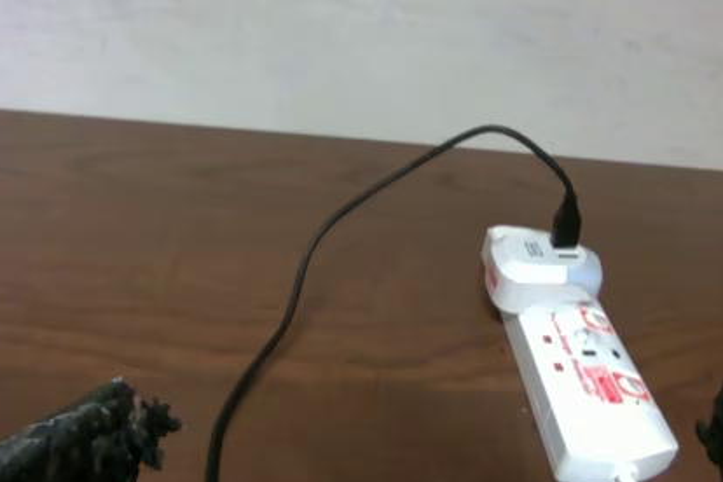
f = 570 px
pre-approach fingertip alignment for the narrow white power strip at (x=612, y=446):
9.6 centimeters to the right, then 14.0 centimeters down
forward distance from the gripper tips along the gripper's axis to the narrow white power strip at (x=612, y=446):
13.5 centimeters
